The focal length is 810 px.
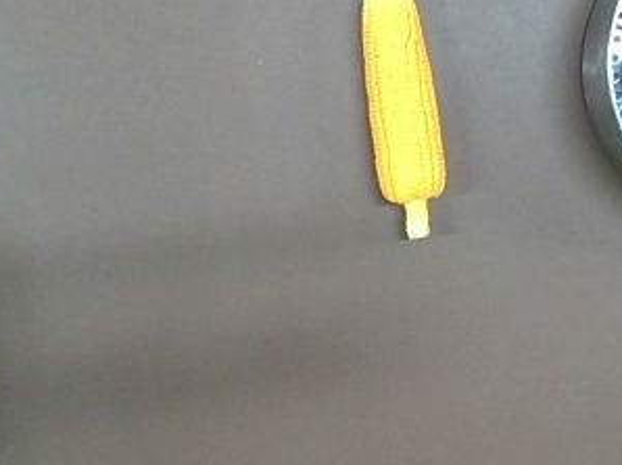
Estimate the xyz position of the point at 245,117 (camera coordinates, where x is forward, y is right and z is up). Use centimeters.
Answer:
(62.5, -4.9, 8.8)

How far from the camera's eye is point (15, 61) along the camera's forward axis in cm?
63.9

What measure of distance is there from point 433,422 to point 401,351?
0.210 feet

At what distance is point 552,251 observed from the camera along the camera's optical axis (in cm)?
61.3

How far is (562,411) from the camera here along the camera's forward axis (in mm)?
630

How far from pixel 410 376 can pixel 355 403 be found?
49mm

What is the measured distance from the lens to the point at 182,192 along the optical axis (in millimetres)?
640

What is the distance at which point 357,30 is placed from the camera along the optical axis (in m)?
0.606

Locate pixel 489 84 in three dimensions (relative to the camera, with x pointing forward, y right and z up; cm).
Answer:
(60.0, 13.5, 11.2)

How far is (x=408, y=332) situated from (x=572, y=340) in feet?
0.428

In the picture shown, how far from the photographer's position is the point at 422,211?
0.599 metres

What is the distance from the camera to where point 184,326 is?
2.150 feet

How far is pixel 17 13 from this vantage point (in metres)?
0.632

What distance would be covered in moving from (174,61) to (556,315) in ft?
1.161

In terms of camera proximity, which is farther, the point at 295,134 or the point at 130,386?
the point at 130,386

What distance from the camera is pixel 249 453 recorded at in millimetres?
665

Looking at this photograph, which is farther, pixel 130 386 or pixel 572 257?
pixel 130 386

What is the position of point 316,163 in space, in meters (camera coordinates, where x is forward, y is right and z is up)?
(0.625, 0.005, 0.053)

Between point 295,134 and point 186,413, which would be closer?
point 295,134

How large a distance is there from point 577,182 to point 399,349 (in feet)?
0.623

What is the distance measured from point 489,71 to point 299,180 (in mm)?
166
